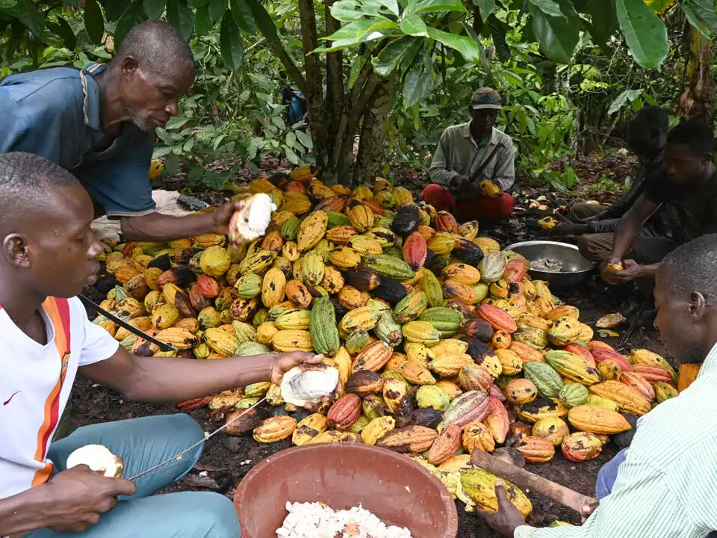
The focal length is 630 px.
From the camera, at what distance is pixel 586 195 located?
752 cm

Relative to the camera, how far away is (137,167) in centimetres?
263

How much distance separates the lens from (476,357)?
3097mm

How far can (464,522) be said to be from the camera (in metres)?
2.42

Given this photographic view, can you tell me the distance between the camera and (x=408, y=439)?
269 centimetres

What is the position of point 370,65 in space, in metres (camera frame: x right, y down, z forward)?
(0.07, -1.17, 3.61)

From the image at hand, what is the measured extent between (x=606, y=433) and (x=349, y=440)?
116 cm

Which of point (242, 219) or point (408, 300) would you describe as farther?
point (408, 300)

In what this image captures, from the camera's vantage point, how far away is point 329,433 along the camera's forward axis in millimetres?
2751

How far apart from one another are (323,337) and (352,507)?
1033 millimetres

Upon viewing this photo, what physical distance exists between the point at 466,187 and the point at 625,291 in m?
1.61

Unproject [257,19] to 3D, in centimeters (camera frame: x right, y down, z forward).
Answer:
(-41, -102, 256)

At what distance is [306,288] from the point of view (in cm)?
328

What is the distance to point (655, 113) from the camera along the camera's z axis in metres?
4.64

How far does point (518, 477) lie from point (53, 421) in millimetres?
1668

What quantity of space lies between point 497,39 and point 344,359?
5.25 ft

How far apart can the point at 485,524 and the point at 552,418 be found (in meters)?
0.69

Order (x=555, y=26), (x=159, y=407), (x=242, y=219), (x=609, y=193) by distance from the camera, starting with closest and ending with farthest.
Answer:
(x=555, y=26) < (x=242, y=219) < (x=159, y=407) < (x=609, y=193)

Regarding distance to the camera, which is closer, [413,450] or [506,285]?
[413,450]

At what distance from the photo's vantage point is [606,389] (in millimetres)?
3058

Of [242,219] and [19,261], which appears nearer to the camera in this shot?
[19,261]

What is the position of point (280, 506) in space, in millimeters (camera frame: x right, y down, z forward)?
(-261, 790, 2085)

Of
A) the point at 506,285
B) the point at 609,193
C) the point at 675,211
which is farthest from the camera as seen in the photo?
the point at 609,193
